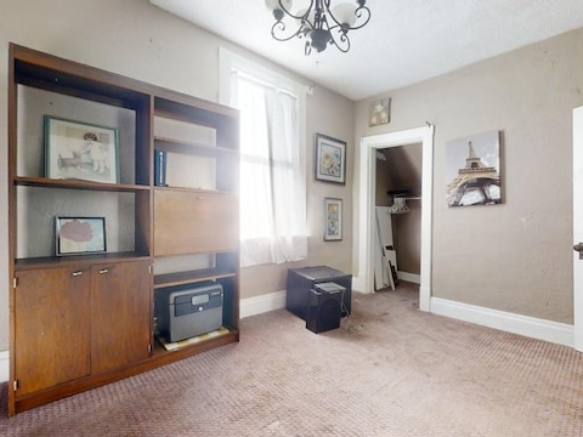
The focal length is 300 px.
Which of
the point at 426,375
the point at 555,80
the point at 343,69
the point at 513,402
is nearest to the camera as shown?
the point at 513,402

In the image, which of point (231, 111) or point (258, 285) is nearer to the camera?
point (231, 111)

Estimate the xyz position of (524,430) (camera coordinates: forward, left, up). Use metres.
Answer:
(1.34, -1.16, -1.05)

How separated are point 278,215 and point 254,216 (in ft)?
0.96

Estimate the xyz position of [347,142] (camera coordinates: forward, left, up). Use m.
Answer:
(3.99, -0.80, 1.04)

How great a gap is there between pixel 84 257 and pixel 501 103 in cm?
363

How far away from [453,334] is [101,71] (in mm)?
3309

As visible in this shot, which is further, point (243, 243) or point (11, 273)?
point (243, 243)

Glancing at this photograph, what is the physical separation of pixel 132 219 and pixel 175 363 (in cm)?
110

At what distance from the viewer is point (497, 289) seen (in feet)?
8.74

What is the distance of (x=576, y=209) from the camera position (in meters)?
2.13

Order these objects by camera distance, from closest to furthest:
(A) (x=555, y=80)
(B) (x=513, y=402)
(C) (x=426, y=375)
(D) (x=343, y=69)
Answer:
1. (B) (x=513, y=402)
2. (C) (x=426, y=375)
3. (A) (x=555, y=80)
4. (D) (x=343, y=69)

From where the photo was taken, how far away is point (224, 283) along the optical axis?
8.67ft

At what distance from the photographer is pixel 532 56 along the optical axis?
2.46 m

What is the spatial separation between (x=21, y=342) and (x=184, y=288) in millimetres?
880

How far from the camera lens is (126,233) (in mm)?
2370

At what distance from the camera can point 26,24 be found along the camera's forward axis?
6.74 ft

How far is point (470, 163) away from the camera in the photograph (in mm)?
2834

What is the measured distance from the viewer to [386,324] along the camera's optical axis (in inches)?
111

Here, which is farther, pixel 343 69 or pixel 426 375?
pixel 343 69

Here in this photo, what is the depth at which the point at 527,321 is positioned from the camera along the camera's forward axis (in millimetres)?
2452

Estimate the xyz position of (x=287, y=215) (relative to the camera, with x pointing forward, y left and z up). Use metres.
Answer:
(3.37, 0.02, 0.04)

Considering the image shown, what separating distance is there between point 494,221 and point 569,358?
1.25 m
